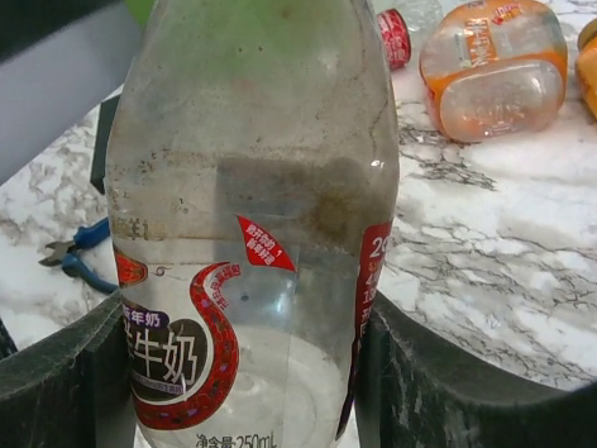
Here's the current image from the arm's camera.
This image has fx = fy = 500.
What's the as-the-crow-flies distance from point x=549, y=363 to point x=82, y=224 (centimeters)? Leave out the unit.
47.4
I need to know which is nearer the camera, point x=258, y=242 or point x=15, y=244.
point x=258, y=242
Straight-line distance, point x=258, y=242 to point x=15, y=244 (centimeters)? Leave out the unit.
57.5
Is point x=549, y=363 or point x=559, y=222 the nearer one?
point x=549, y=363
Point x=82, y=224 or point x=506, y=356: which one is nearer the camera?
point x=506, y=356
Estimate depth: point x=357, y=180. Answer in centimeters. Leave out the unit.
9.3
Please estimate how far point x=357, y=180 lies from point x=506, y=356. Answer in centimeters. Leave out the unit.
28.4
